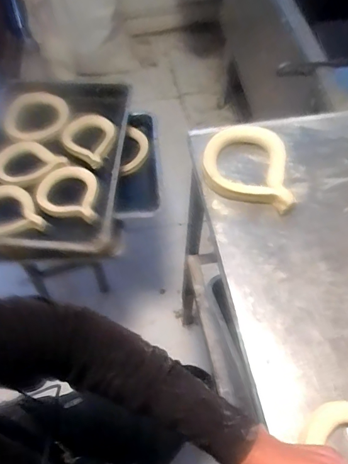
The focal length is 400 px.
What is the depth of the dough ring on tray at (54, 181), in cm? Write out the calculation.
Edge pixels: (34, 194), (98, 194)
Actual size: about 15.9 cm
Apparent size = 98 - 34 = 64 px
Distance = focal length * actual size / apparent size = 400 * 15.9 / 64 = 99.4 cm
